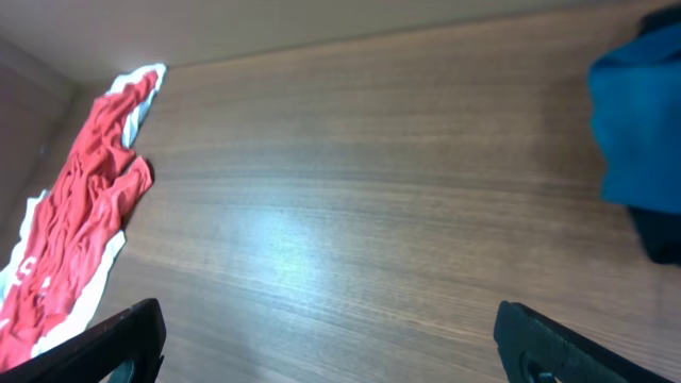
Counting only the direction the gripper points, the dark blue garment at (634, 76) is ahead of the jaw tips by 0.212 m.
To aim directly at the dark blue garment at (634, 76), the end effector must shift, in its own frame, up.
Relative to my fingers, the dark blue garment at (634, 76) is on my right.
